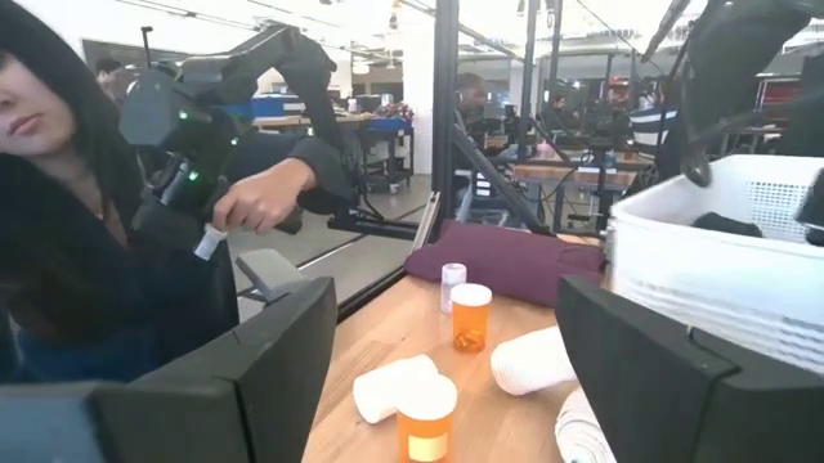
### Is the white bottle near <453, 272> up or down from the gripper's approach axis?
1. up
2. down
2

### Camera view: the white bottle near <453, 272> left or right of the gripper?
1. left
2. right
2

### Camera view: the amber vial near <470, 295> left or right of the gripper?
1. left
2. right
2

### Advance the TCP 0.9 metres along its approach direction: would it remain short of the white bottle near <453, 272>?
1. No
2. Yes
1

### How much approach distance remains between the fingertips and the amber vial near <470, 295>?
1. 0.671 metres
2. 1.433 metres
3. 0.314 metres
3

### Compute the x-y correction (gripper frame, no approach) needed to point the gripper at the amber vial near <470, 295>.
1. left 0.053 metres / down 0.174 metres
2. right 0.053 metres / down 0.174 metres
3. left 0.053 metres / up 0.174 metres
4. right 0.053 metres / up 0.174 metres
2

